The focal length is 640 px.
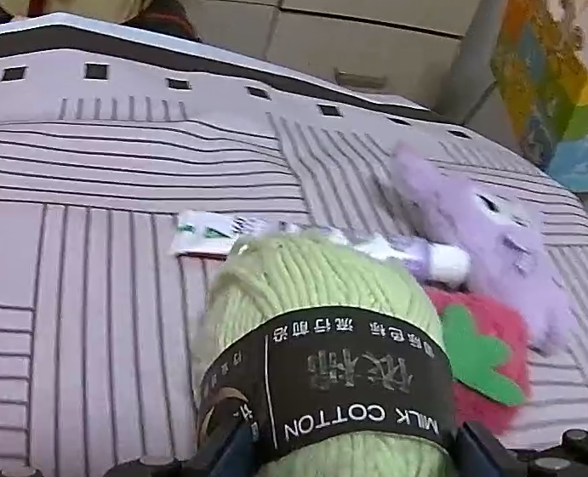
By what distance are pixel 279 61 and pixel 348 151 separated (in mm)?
690

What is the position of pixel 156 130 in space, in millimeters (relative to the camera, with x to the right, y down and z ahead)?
(-75, -59, 338)

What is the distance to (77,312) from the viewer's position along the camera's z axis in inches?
9.36

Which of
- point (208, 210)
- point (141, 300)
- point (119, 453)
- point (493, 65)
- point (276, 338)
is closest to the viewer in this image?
point (276, 338)

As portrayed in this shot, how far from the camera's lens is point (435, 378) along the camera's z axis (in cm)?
15.9

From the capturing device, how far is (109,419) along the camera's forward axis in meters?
0.21

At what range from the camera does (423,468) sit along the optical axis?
5.47 inches

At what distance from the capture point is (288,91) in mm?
447

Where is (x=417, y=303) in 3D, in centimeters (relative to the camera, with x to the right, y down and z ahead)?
(3.5, 1.8, 17.8)

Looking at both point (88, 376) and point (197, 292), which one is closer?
point (88, 376)

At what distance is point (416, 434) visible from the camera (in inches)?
5.59

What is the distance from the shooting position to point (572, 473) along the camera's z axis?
96 mm

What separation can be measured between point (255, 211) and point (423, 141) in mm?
170

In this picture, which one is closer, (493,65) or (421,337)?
(421,337)

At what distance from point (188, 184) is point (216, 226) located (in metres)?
0.04

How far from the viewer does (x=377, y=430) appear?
5.55 inches

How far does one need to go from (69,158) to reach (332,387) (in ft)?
0.70

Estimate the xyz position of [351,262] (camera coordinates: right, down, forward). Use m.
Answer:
(0.016, 0.007, 0.182)

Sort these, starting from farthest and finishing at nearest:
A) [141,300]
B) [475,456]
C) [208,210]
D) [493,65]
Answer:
[493,65], [208,210], [141,300], [475,456]

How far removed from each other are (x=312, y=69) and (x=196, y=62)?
64.4 cm

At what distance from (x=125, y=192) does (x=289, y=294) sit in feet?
0.51

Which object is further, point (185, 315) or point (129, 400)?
point (185, 315)

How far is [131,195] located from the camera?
11.81 inches
